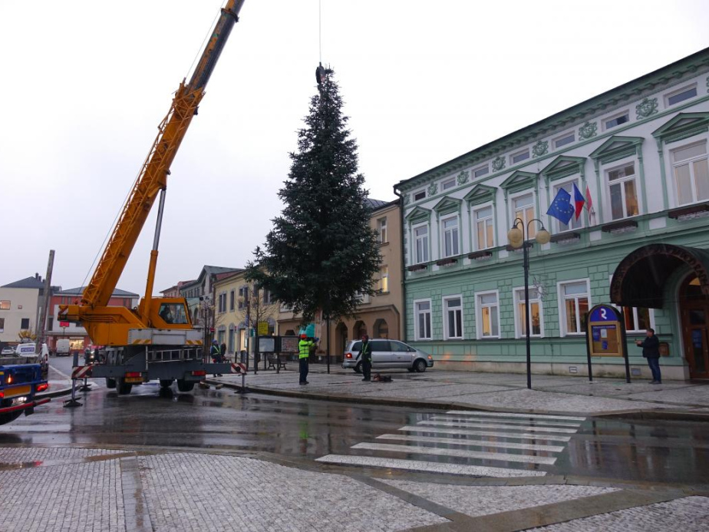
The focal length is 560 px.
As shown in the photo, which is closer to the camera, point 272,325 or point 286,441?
point 286,441

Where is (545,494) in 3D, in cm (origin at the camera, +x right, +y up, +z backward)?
(186, -222, -552)

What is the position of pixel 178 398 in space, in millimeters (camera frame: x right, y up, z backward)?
(-5273, -3973, -16660)

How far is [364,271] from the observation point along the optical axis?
27151 mm

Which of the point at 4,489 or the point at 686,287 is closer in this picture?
the point at 4,489

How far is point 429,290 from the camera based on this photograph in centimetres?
2954

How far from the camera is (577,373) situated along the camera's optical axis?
2133 centimetres

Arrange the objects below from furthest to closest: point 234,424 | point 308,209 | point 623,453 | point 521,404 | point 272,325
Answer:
point 272,325 → point 308,209 → point 521,404 → point 234,424 → point 623,453

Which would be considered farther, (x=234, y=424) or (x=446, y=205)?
(x=446, y=205)

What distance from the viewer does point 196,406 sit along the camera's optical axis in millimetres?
14522

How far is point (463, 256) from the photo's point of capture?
89.6 feet

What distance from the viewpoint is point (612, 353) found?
17.7m

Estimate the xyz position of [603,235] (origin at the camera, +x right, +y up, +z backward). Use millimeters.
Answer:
(9181, 1133, -21022)

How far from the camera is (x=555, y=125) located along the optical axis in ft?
75.8

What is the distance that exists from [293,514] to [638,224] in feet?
60.9

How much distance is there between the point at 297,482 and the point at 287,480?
0.48 feet

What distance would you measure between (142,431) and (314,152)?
769 inches

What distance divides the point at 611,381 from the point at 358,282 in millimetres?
12316

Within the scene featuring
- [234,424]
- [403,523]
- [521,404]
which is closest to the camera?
[403,523]

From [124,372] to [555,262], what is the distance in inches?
650

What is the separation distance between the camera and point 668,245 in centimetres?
1644

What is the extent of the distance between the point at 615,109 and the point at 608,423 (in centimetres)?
1407

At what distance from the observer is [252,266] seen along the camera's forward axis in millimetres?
27049
